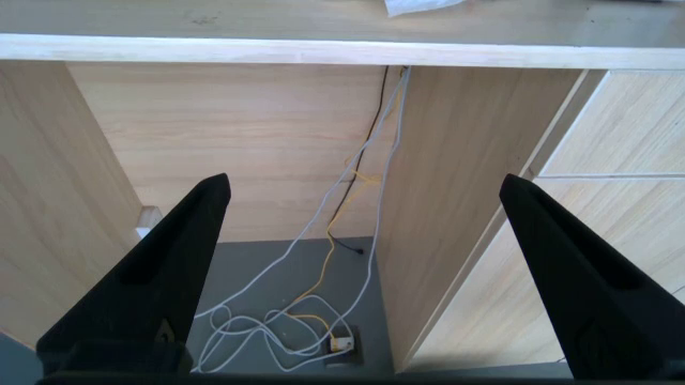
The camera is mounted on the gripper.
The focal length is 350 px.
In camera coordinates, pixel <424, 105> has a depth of 70.7 cm.
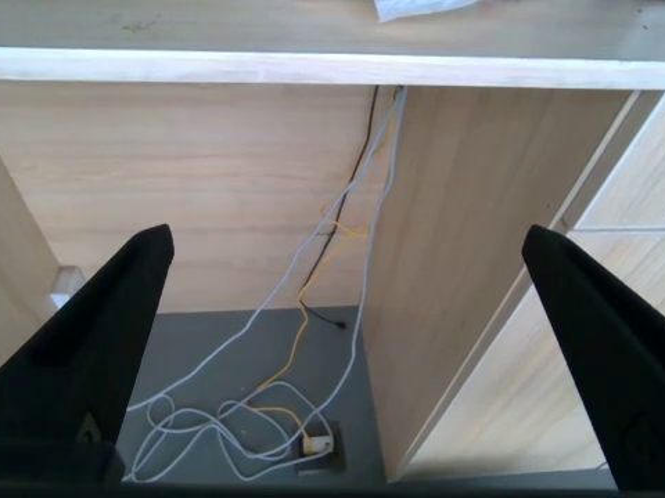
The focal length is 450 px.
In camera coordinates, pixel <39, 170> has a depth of 84.6 cm.
